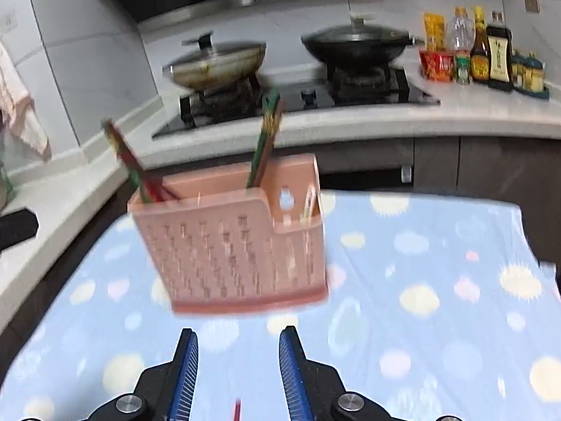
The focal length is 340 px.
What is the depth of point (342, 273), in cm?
39.2
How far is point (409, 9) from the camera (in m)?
0.859
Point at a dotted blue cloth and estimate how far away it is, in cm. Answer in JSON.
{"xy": [441, 316], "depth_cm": 30.5}
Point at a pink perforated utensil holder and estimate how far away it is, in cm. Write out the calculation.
Position in the image: (224, 249)
Endpoints: (148, 252), (322, 227)
Apparent span = sqrt((322 - 148)^2 + (252 - 227)^2) = 176 px
Real span: about 17.5 cm
Distance from the camera = focal length * real span / apparent span = 340 * 17.5 / 176 = 33.8 cm
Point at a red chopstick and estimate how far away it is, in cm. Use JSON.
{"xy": [236, 417], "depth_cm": 27.6}
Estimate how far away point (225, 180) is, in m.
0.350
